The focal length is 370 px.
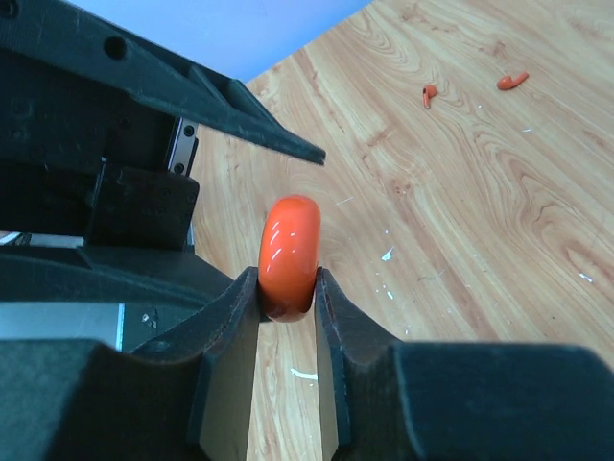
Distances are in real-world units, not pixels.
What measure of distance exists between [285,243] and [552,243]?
281 millimetres

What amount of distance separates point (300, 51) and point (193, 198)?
0.567 meters

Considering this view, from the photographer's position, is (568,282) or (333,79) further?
(333,79)

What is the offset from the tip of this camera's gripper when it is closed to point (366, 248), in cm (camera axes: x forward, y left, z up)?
(23.8, -7.0, -0.1)

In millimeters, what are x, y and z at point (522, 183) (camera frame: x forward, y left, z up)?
(347, -204, 41)

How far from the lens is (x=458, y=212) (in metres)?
0.360

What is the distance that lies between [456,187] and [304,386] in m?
0.243

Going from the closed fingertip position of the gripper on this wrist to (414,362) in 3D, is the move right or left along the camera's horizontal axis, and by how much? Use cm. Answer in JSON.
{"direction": "right", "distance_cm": 1.6}

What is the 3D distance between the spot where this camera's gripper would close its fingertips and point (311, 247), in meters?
0.027

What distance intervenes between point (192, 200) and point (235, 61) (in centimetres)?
58.4

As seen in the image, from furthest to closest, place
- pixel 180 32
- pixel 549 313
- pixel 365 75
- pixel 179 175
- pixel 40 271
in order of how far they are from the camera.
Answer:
pixel 180 32
pixel 365 75
pixel 549 313
pixel 179 175
pixel 40 271

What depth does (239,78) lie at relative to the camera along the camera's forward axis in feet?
2.355

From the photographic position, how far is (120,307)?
50.7 centimetres

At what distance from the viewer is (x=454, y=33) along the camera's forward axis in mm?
507

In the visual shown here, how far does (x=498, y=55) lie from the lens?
44.8 centimetres

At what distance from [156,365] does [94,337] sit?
1.820 ft

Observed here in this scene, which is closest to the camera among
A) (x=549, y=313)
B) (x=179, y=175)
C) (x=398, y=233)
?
(x=179, y=175)

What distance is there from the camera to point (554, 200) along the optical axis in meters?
0.325

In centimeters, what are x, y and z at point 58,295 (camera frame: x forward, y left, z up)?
(14.1, 9.4, -2.6)

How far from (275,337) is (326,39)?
20.62 inches

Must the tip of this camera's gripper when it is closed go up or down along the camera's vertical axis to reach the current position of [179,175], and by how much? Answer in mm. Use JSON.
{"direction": "up", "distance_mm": 46}

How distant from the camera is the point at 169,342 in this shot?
0.076m

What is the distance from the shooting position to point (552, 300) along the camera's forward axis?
28.5 centimetres

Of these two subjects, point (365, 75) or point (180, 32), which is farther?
point (180, 32)

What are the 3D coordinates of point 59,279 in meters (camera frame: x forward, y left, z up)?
(0.140, 0.092, -0.019)

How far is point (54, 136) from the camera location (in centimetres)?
14.4

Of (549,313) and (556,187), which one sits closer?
(549,313)
